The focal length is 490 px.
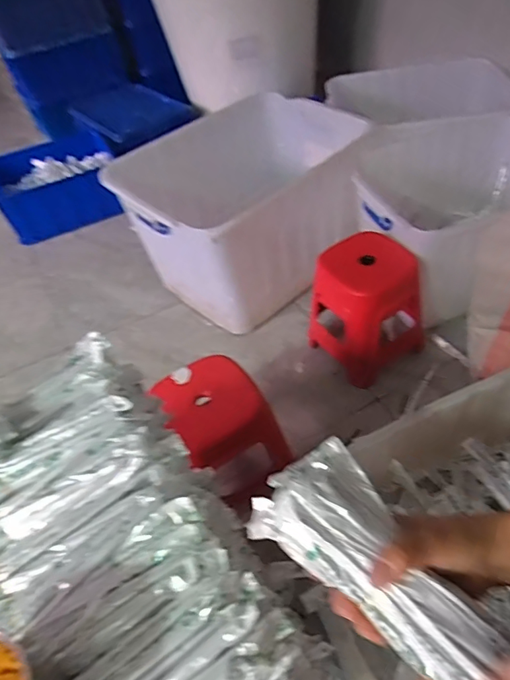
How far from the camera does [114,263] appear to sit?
2.16 meters

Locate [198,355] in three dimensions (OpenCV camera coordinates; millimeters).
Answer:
(-174, 60, 1681)

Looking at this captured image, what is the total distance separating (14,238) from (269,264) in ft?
4.03

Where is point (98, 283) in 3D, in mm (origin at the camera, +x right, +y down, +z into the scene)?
(-565, -200, 1961)

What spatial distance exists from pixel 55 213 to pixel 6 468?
1801 mm

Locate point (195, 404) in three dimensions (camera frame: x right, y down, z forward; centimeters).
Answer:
(-13.0, 16.0, 118.0)

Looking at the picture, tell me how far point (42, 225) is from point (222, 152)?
0.90m

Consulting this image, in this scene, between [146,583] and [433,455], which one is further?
[433,455]

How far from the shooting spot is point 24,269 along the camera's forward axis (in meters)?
2.13

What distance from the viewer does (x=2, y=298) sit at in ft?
6.19

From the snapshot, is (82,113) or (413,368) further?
(82,113)

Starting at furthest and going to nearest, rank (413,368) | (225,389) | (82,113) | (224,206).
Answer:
(82,113), (224,206), (413,368), (225,389)

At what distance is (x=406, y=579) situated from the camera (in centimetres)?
28.5

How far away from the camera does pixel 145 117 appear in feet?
7.93

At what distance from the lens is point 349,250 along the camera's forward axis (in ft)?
4.51

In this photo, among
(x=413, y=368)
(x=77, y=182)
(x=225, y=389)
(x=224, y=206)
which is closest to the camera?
(x=225, y=389)

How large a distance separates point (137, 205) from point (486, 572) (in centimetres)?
138.8

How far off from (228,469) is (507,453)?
0.71 meters

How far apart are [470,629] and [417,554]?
0.186ft

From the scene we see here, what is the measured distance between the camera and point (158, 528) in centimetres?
48.3

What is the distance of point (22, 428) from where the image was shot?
62.9cm

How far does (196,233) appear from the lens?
1.40 m

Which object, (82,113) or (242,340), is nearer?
(242,340)
